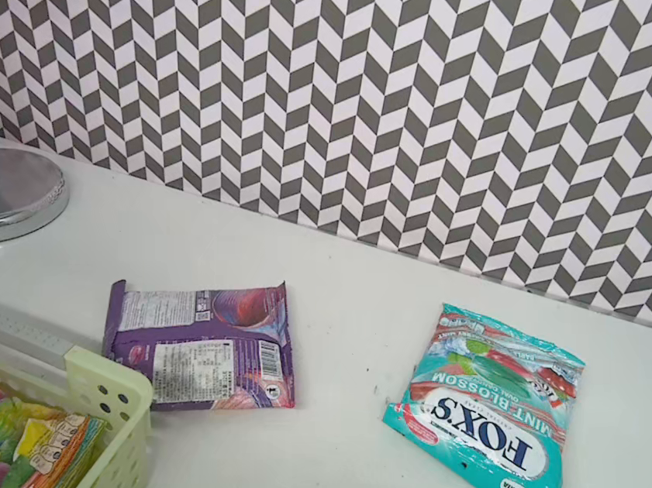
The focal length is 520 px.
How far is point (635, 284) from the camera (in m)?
0.565
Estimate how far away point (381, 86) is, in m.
0.522
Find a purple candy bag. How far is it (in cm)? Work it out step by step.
Location: (207, 342)
Edge pixels: (104, 344), (291, 348)
Span in the image = √((291 - 104)² + (348 - 344)²) = 187 px
Actual span ≈ 15.3 cm
Depth = focal length × actual span / span in the image = 520 × 15.3 / 187 = 42.5 cm
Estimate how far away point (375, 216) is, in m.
0.599
